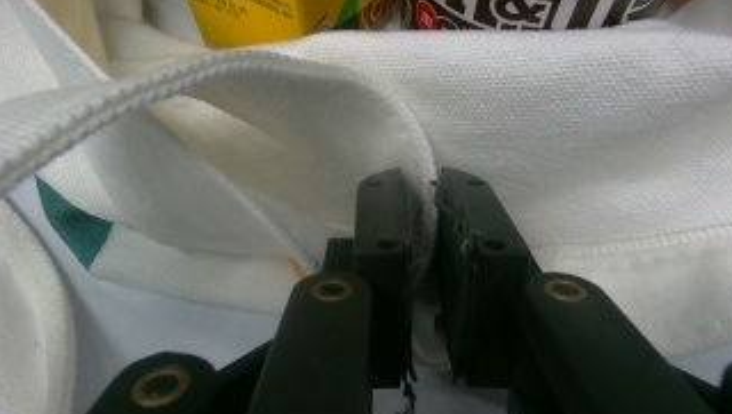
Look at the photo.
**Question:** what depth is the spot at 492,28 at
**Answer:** Looks like 11cm.

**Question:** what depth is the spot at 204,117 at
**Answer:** Looks like 9cm.

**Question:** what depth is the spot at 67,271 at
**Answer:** Looks like 12cm.

